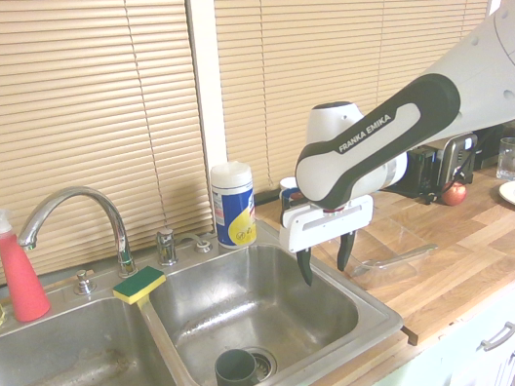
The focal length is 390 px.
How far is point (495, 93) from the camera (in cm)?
38.0
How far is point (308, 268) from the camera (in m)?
0.739
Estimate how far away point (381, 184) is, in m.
0.570
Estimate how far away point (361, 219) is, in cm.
75.0
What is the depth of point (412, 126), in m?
0.424
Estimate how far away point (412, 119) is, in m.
0.422
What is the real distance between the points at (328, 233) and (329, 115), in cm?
22.6
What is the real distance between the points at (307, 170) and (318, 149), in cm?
3.2
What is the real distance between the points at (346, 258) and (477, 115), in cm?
44.0
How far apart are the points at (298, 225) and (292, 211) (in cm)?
2.8
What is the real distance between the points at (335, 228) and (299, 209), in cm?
9.0
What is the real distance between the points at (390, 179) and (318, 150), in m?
0.130
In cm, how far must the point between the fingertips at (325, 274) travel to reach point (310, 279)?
4.8
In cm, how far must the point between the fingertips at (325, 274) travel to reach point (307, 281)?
5.0
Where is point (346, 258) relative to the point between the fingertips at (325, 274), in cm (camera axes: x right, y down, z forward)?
4.3, -3.2, -0.3
